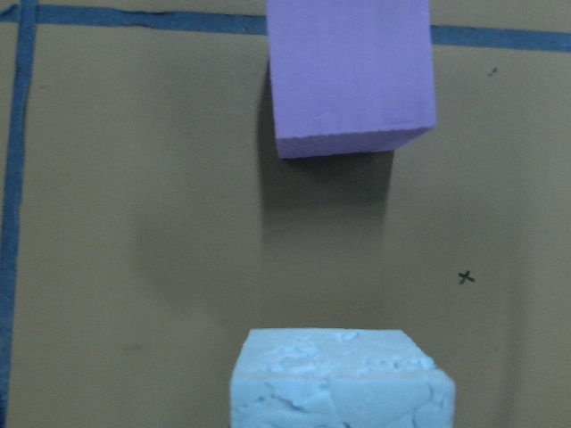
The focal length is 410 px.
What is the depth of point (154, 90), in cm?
21.1
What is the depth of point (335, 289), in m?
0.212
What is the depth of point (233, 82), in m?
0.211
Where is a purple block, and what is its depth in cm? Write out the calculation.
Position in the image: (351, 70)
Edges: (271, 79), (433, 68)
Size in the image = √((433 - 271)² + (79 - 68)²) = 162 px
True size ≈ 5.9 cm
Distance = focal length × true size / size in the image = 410 × 5.9 / 162 = 14.9 cm
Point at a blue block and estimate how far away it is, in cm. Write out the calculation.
Position in the image: (342, 379)
Edges: (232, 378), (449, 378)
Size in the image = 449 - 232 = 217 px
True size ≈ 5.9 cm
Distance = focal length × true size / size in the image = 410 × 5.9 / 217 = 11.1 cm
